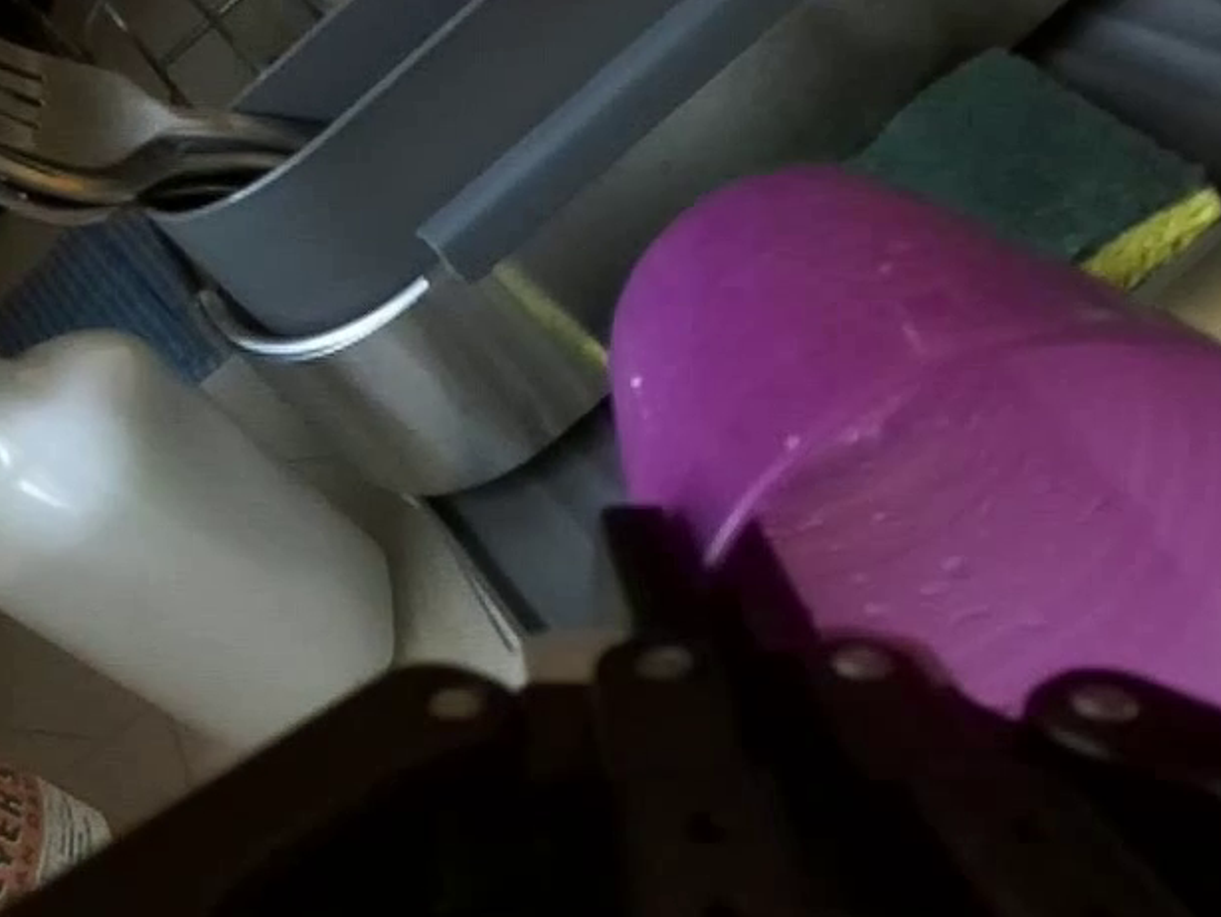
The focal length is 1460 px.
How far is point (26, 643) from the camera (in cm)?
53.6
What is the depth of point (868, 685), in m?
0.125
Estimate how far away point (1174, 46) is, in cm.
34.2
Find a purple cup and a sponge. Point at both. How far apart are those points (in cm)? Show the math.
Purple cup: pixel (1041, 488), depth ~ 19.3 cm
Sponge: pixel (997, 144), depth ~ 32.3 cm
Offset across the image ~ 8.7 cm
Depth offset = 32.3 - 19.3 = 13.0 cm
Total distance = sqrt(offset across the image**2 + depth offset**2) = sqrt(8.7**2 + 13.0**2) = 15.6 cm
